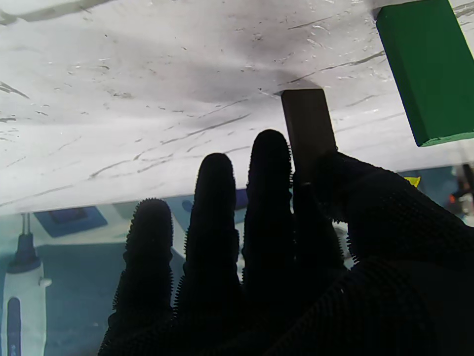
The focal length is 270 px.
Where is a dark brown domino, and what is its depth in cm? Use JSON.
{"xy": [307, 123], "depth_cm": 11.4}
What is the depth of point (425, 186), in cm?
80.3
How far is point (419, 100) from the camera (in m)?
0.073
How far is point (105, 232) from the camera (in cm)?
48.8
